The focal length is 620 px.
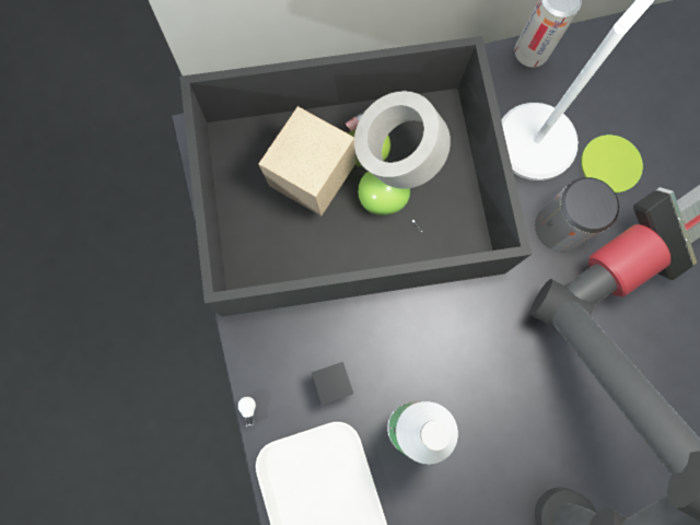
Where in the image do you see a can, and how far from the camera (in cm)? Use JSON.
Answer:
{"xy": [576, 214], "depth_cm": 78.7}

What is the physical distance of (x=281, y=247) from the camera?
34.46 inches

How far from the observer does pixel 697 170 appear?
925 millimetres

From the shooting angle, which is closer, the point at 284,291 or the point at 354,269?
the point at 284,291

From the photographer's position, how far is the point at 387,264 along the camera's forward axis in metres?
0.875

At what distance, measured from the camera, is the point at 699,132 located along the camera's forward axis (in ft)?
3.077

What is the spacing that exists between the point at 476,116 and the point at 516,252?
218mm

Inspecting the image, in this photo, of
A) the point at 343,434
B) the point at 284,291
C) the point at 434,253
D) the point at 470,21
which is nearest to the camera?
the point at 284,291

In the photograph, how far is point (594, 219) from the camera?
0.787m

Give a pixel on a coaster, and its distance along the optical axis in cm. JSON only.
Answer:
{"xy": [613, 162], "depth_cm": 91.9}

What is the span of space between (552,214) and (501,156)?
0.108m

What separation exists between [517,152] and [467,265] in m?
0.232

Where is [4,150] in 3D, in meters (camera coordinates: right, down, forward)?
(-0.990, -0.322, 1.766)

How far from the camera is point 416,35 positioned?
4.661 feet

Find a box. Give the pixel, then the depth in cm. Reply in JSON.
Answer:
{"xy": [308, 161], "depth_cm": 78.5}

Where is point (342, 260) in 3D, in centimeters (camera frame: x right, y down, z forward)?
(-1.0, -0.2, 87.4)

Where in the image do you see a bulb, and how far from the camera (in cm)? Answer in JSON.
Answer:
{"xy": [247, 409], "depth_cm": 80.8}

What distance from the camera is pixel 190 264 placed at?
5.612ft

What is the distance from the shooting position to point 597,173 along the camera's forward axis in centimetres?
91.4

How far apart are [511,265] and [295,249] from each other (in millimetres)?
293

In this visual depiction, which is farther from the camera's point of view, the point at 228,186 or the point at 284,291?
the point at 228,186
